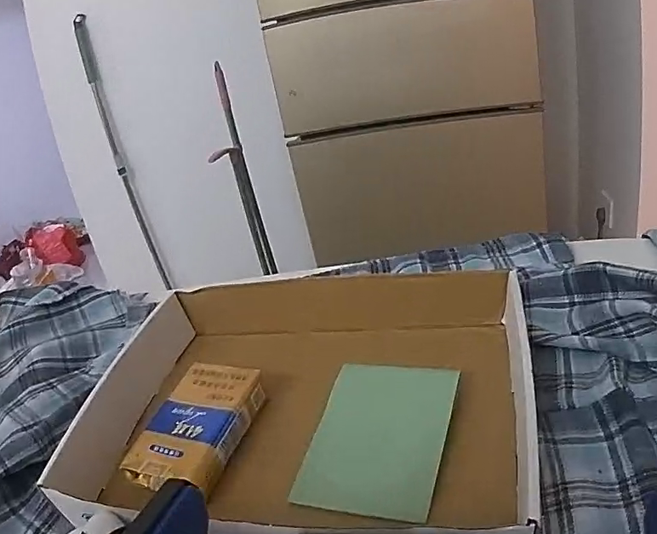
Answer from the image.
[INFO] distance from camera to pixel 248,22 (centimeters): 142.9
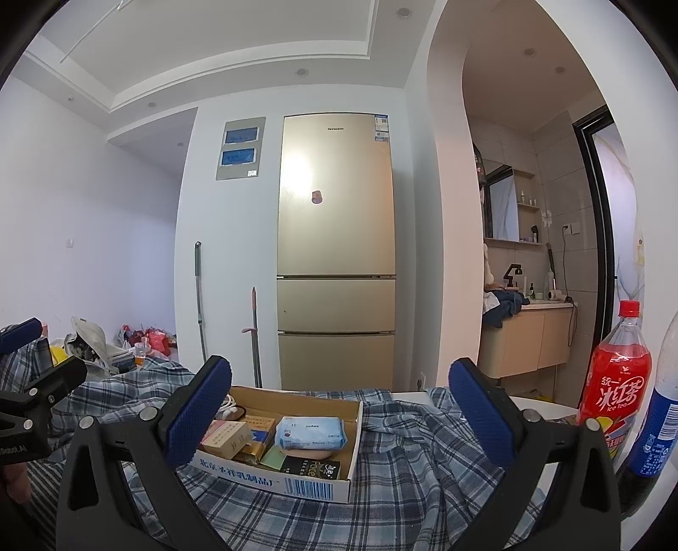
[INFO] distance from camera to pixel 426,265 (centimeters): 146.3
